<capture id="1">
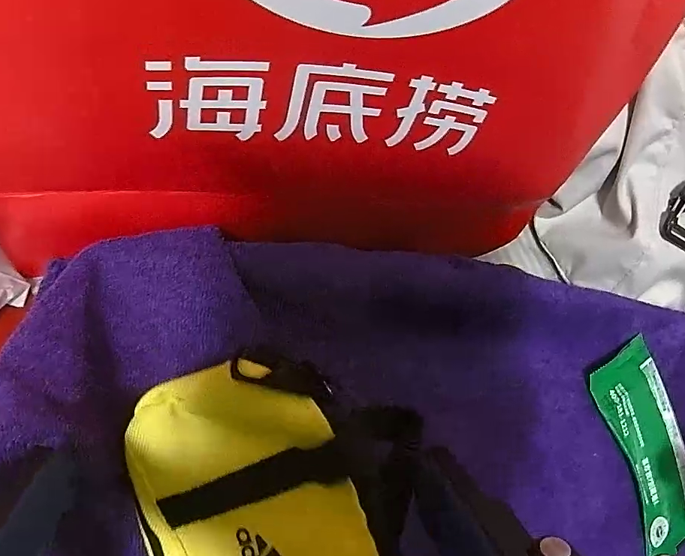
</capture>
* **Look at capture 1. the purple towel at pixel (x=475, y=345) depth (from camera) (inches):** 7.6
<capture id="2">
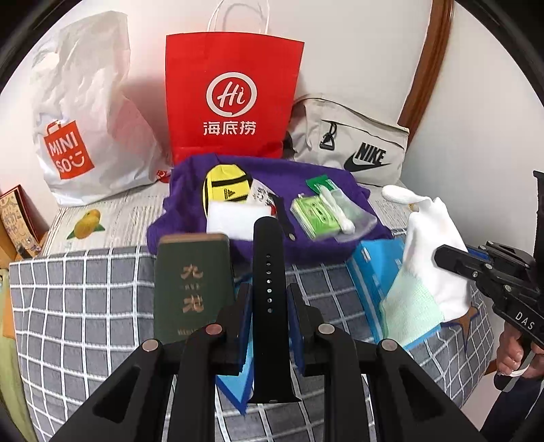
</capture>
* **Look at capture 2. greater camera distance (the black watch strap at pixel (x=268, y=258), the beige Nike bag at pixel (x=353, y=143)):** beige Nike bag
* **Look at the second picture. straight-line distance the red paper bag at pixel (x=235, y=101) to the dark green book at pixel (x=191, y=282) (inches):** 11.7
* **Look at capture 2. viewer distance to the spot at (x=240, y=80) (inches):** 10.7
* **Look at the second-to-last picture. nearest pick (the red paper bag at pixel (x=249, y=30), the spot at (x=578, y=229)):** red paper bag at pixel (x=249, y=30)
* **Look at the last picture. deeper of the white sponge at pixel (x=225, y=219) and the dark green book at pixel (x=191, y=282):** white sponge
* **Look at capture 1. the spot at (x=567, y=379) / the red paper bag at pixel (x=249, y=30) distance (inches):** 7.9
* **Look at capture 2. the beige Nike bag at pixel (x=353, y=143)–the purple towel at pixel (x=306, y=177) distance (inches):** 5.3
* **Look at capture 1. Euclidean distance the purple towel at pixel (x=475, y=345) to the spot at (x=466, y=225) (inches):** 2.0
